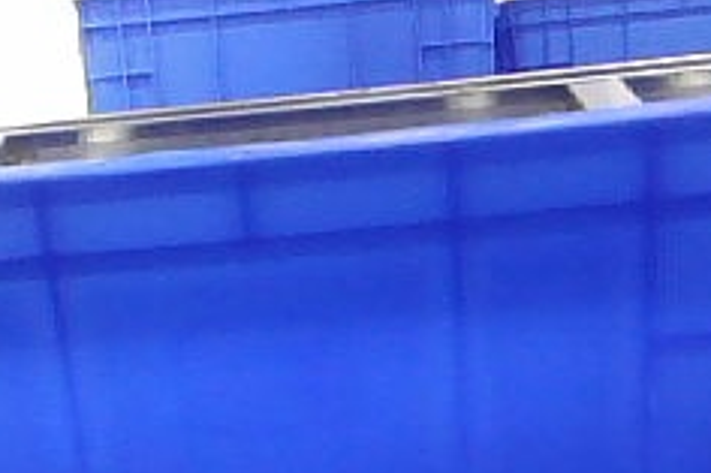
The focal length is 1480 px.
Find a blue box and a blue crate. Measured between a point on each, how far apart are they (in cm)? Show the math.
Blue box: pixel (564, 31), depth ≈ 183.5 cm
Blue crate: pixel (378, 25), depth ≈ 150.5 cm
Difference in the image plane ≈ 27.5 cm
Depth difference = 183.5 - 150.5 = 33.0 cm
Total distance = sqrt(difference in the image plane^2 + depth difference^2) = sqrt(27.5^2 + 33.0^2) = 43.0 cm
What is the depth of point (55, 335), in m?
0.52
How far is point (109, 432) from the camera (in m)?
0.54
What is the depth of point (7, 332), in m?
0.52
